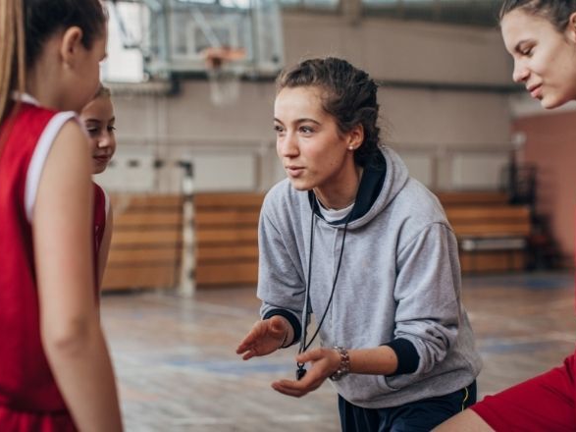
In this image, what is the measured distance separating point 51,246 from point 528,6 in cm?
130

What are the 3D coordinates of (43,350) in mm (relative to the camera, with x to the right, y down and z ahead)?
(-383, 210, 1538)

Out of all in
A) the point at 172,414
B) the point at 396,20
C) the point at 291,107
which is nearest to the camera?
the point at 291,107

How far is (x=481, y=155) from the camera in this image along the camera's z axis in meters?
17.4

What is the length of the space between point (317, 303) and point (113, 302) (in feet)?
33.7

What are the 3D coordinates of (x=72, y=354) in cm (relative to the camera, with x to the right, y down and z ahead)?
(-32, 21, 145)

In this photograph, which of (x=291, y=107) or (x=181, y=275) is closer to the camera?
(x=291, y=107)

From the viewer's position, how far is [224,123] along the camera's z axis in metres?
15.2

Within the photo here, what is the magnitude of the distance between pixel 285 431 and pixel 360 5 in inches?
469

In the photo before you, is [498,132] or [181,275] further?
[498,132]

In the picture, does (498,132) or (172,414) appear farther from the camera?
(498,132)

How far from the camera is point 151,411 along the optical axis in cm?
568

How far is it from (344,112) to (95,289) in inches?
40.1

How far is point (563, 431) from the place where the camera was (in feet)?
7.72

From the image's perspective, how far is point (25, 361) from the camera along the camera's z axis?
151cm

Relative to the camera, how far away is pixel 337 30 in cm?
1584

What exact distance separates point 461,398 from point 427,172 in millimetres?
14425

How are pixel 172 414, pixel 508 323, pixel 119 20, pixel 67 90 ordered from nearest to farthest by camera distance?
pixel 67 90 → pixel 172 414 → pixel 508 323 → pixel 119 20

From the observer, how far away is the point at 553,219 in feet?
56.1

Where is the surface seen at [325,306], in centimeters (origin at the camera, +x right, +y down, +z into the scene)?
(10, 24, 259)

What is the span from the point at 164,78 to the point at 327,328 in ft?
40.2

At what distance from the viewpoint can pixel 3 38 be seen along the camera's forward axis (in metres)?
1.53

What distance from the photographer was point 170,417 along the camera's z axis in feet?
18.1
